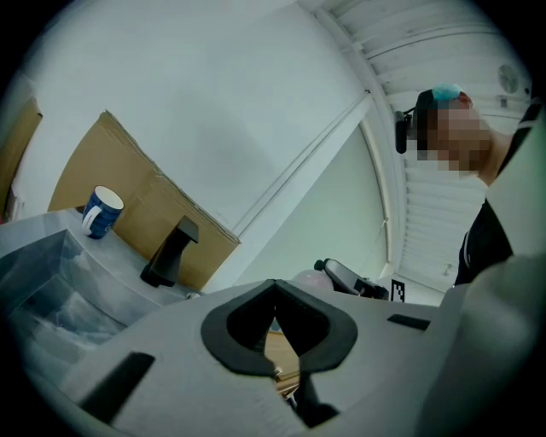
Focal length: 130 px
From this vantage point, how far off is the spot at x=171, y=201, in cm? 29.2 centimeters.
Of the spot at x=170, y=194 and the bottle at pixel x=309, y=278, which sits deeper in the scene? The spot at x=170, y=194.
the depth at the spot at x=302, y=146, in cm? 51.4 centimeters.
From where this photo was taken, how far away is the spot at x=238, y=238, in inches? 15.8 inches.
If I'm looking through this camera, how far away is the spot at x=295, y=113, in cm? 47.5 centimeters.
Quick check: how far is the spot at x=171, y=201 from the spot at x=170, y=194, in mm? 21 millimeters.
